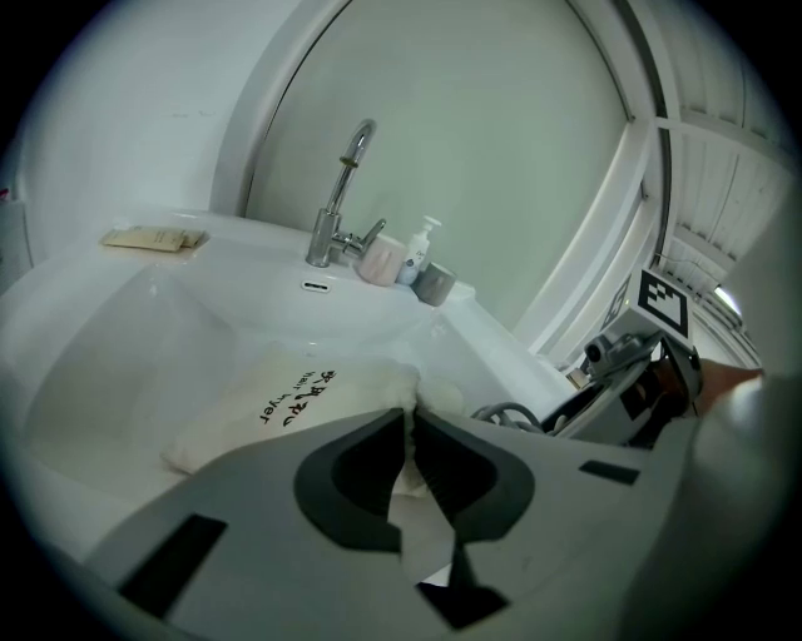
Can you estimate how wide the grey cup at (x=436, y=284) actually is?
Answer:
The real-world width of the grey cup at (x=436, y=284) is close to 3.5 in.
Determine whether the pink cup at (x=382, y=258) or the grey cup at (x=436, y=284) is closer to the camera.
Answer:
In the depth comparison of the pink cup at (x=382, y=258) and the grey cup at (x=436, y=284), the closer one is the pink cup.
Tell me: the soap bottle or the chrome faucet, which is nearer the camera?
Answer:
In this photo, of the soap bottle and the chrome faucet, the one closer to the camera is the chrome faucet.
